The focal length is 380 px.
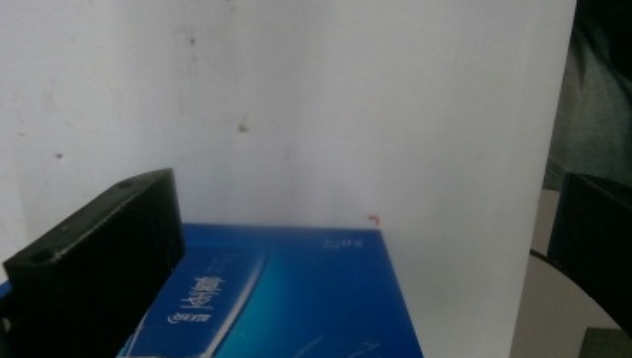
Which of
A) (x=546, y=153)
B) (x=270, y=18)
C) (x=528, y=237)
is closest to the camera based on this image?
(x=270, y=18)

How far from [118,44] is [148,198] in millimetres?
259

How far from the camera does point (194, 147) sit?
0.31 metres

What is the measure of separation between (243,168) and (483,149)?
202mm

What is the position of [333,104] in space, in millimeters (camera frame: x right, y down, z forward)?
(14, -60, 300)

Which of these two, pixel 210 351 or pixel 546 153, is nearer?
pixel 210 351

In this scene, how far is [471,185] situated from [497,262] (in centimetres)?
8.1

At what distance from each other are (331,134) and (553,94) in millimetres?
183

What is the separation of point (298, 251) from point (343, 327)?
9.0cm

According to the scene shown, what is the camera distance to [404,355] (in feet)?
0.61

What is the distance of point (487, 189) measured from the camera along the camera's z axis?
0.32m

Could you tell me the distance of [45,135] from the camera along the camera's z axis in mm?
310

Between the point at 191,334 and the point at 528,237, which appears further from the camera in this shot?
the point at 528,237

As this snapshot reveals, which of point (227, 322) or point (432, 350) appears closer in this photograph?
point (227, 322)

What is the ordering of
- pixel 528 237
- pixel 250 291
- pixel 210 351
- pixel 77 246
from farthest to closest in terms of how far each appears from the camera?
1. pixel 528 237
2. pixel 250 291
3. pixel 210 351
4. pixel 77 246

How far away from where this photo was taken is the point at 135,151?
314mm

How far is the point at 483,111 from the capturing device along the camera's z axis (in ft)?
0.98

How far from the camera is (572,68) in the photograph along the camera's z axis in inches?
15.55

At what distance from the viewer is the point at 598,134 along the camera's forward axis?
39.5cm

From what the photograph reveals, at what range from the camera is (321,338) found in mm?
198

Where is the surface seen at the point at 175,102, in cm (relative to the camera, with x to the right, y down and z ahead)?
(-11.2, -6.1, 30.1)

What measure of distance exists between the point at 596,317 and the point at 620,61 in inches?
41.27

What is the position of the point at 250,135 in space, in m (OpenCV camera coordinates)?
(-0.054, -0.036, 0.309)
